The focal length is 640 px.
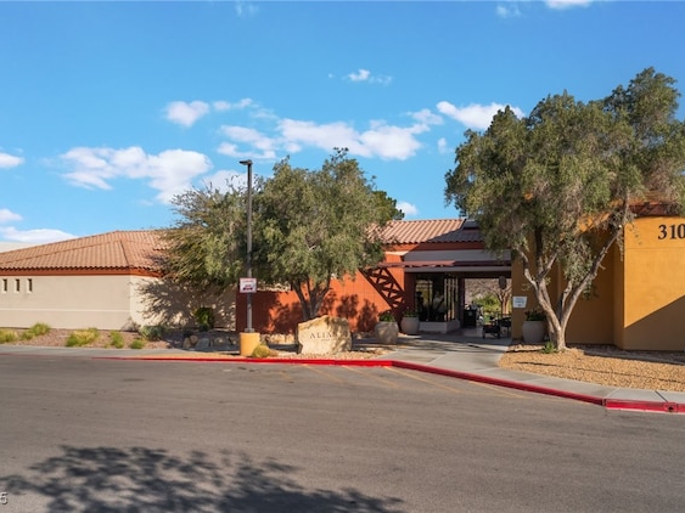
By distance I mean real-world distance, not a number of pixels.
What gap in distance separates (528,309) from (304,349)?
9.10m

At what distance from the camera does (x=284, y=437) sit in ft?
28.7

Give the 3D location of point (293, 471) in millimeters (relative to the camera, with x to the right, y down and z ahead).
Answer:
(-537, 2365, 7009)

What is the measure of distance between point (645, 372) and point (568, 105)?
7120 millimetres

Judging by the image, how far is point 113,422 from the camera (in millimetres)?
9706

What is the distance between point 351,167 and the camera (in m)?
20.9

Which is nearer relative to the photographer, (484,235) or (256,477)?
(256,477)

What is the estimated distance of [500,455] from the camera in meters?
7.92

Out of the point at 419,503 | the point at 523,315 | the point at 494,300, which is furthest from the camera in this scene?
the point at 494,300

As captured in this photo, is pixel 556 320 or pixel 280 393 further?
pixel 556 320

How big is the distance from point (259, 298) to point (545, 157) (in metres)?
16.6

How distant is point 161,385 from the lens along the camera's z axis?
14.1 metres

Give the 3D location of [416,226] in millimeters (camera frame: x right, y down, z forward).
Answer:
(3951, -1589, 34096)

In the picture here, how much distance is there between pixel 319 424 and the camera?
380 inches

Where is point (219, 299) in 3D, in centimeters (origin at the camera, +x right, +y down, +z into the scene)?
(-659, 232, 3402)

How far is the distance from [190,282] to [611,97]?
2197 cm

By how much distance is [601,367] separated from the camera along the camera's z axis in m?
16.4

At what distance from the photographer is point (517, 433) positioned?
30.5 ft

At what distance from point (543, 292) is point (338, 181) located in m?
7.26

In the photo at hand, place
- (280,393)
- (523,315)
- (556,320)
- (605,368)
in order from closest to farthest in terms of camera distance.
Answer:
(280,393), (605,368), (556,320), (523,315)

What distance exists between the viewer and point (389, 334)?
22856 mm

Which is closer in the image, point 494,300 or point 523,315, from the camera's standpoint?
point 523,315

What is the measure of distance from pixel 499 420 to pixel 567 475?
3.28 m
